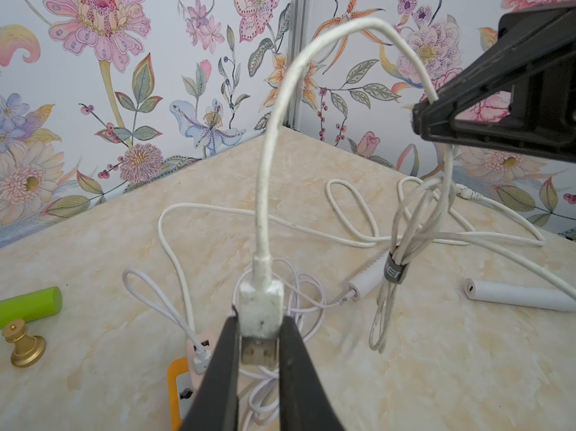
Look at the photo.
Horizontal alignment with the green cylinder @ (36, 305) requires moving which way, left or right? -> left
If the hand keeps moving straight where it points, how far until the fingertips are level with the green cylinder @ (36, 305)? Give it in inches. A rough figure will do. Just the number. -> 6
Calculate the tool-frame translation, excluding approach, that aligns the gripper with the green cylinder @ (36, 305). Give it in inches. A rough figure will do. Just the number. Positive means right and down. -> (-10, 7)
